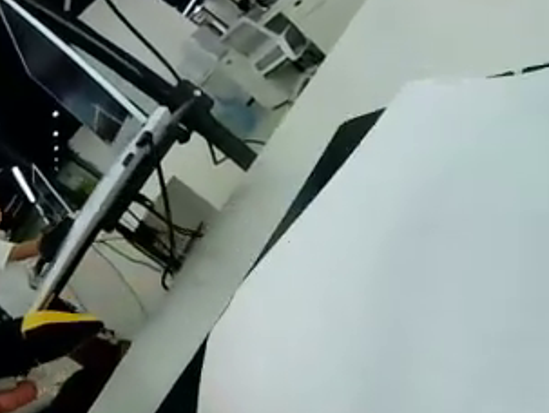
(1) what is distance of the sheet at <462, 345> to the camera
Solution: Approximately 12.6cm.
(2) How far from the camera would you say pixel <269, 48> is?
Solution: Approximately 300.5cm.
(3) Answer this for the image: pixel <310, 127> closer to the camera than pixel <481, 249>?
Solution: No.
